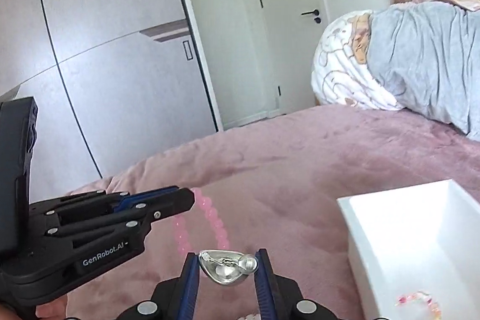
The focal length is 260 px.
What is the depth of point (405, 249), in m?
0.31
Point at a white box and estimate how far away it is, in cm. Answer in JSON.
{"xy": [354, 233], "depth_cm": 24.0}
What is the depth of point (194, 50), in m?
1.57
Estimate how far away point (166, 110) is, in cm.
168.1
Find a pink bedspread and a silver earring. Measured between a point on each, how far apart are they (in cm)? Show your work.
Pink bedspread: pixel (312, 174), depth ~ 51.3 cm
Silver earring: pixel (224, 270), depth ~ 11.5 cm
Offset across the image ~ 19.2 cm
Depth offset = 51.3 - 11.5 = 39.8 cm
Distance = sqrt(offset across the image**2 + depth offset**2) = sqrt(19.2**2 + 39.8**2) = 44.2 cm
